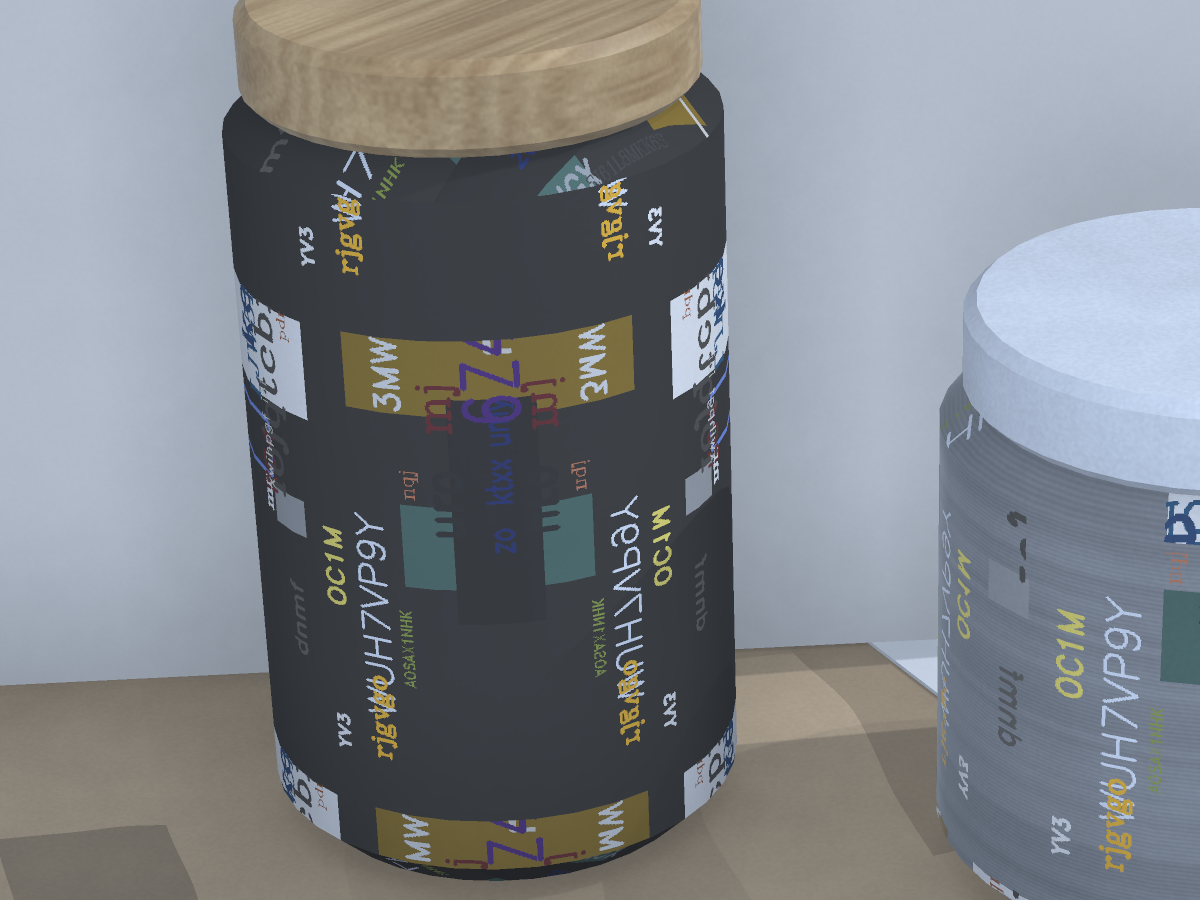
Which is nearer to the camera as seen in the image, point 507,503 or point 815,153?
point 507,503

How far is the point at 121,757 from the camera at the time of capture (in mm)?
585

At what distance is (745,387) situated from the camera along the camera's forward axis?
0.589m

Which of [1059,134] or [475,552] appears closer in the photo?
[475,552]

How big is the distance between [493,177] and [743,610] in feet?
0.468

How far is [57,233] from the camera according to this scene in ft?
1.878

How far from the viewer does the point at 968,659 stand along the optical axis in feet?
1.695

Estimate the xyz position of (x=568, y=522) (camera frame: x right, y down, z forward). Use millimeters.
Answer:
(-5, 11, 513)

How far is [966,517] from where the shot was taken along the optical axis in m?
0.507

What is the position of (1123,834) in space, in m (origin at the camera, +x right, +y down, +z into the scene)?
(0.078, 0.057, 0.503)

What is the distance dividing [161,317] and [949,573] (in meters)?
0.149

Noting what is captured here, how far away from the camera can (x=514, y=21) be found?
19.68 inches

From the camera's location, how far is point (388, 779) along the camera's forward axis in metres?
0.535

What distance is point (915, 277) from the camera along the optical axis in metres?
0.582

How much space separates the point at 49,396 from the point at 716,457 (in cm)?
12.5

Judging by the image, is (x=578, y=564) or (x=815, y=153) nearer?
(x=578, y=564)
